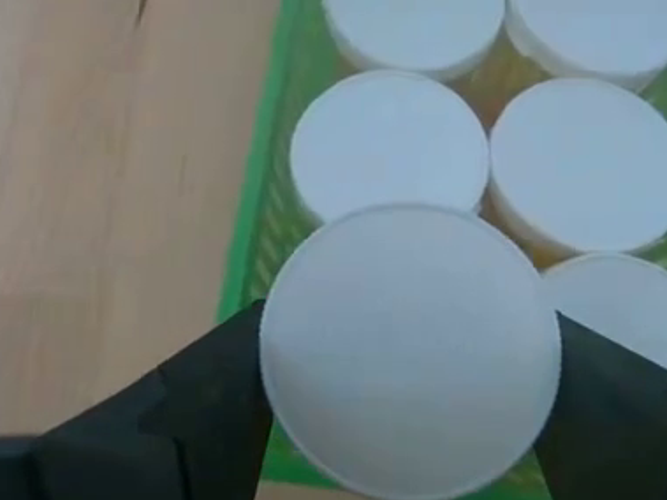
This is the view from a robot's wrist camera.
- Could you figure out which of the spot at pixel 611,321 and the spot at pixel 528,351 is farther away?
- My answer is the spot at pixel 611,321.
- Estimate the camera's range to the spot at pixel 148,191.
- Looks like 20.1 cm.
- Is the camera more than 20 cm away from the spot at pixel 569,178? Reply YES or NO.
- NO.
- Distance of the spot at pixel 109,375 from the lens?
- The spot at pixel 109,375 sits about 17.9 cm away.
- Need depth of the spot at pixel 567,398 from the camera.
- I'd estimate 8.3 cm.
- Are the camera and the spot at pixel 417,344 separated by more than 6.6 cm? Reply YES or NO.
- YES.
